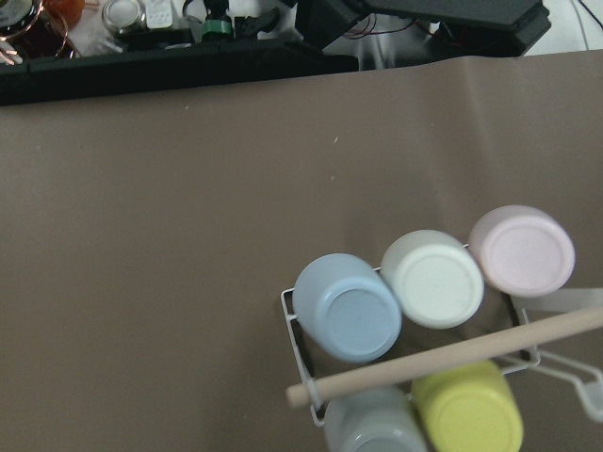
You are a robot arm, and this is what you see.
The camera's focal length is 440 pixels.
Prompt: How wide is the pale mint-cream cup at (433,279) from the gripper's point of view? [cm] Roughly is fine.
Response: approximately 6 centimetres

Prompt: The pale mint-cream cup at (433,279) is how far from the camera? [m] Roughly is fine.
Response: approximately 0.29 metres

